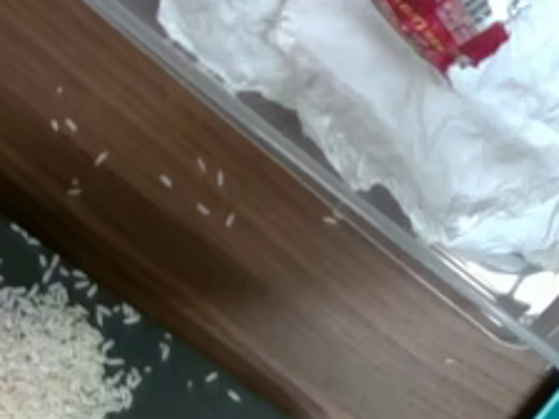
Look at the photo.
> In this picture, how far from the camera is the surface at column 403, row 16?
~34.5 cm
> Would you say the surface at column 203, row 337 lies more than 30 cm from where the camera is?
yes
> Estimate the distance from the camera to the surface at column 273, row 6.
~36.3 cm
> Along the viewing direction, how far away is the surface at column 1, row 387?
~38.4 cm
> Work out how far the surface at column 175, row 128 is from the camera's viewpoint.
~38.5 cm
